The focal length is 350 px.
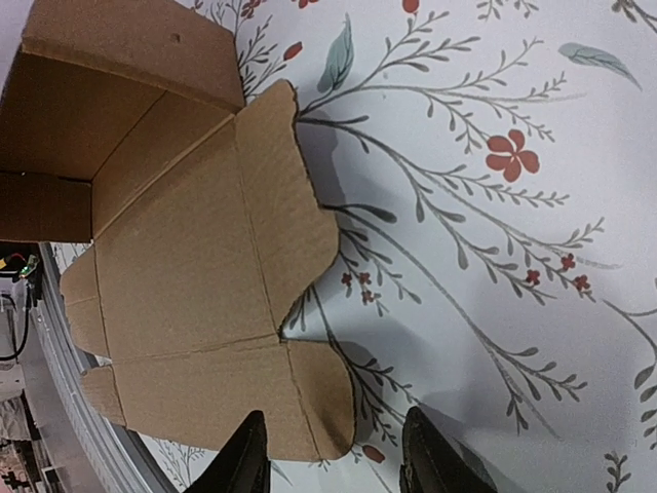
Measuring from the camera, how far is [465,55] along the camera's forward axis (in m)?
0.09

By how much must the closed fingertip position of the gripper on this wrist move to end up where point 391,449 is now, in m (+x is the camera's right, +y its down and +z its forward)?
(0.018, 0.013, 0.004)

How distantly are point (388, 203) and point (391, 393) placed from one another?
5.7cm

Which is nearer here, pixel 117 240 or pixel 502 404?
pixel 502 404

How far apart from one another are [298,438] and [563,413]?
90 millimetres

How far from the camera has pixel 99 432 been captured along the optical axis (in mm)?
242

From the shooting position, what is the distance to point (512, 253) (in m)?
0.08

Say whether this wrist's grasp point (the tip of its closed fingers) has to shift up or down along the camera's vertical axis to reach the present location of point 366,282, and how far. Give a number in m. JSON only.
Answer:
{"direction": "up", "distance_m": 0.041}

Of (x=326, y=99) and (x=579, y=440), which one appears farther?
(x=326, y=99)

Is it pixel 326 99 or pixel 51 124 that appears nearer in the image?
pixel 326 99

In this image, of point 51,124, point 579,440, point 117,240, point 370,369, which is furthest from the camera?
point 117,240

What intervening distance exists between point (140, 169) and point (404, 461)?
0.19m

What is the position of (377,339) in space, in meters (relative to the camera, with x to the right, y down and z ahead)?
(0.014, 0.028, 0.102)

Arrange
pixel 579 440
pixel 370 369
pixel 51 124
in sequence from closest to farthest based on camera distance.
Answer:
1. pixel 579 440
2. pixel 370 369
3. pixel 51 124

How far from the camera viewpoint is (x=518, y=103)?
0.08 meters

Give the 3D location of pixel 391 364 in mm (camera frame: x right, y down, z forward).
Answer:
(18, 36, 99)

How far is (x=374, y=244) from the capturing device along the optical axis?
10.3cm

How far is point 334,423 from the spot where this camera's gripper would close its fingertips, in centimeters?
1.4

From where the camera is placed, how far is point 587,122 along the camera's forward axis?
70mm

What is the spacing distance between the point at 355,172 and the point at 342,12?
0.208 feet

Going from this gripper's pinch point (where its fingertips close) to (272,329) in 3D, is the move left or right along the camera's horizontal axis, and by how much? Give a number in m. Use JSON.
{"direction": "left", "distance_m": 0.022}

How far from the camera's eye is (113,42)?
0.278 feet

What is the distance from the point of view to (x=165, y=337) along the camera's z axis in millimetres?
160

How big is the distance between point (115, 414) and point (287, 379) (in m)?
0.18

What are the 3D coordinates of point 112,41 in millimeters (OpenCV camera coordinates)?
(-70, -65, 84)

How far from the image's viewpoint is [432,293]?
9.3 centimetres

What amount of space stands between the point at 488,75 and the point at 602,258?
5.8cm
